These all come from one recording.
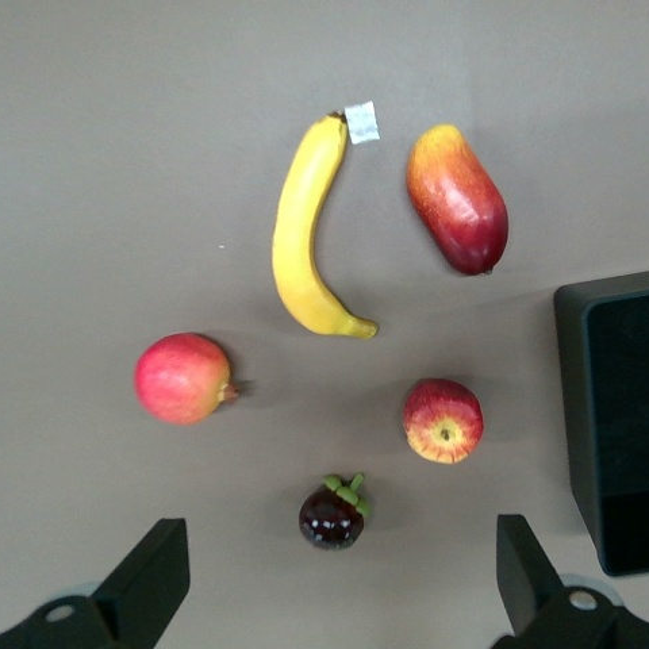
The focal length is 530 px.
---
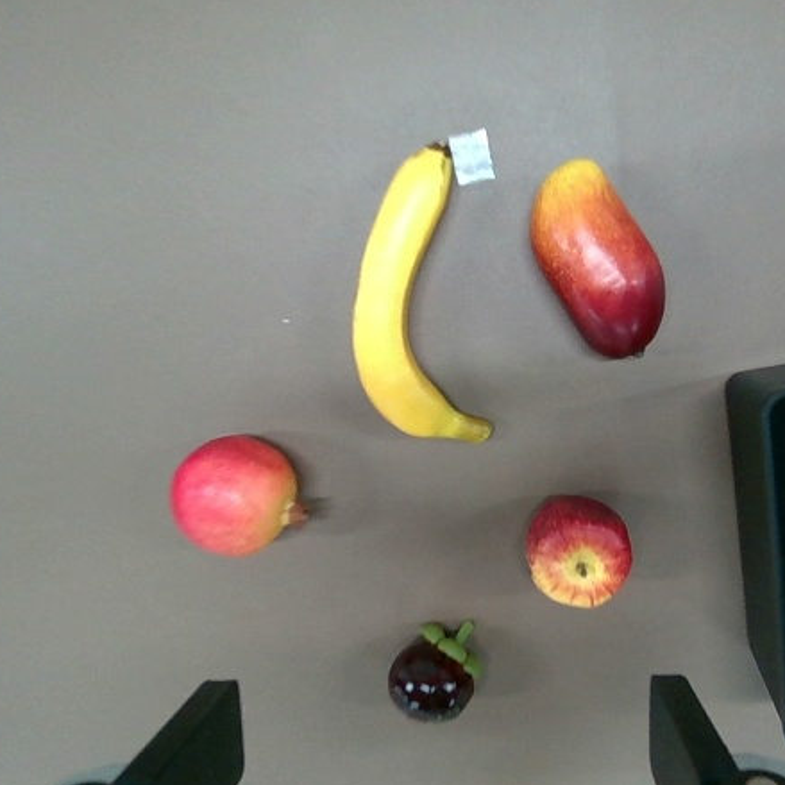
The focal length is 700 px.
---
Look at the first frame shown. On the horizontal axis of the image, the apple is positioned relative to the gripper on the right.
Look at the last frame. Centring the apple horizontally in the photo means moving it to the left.
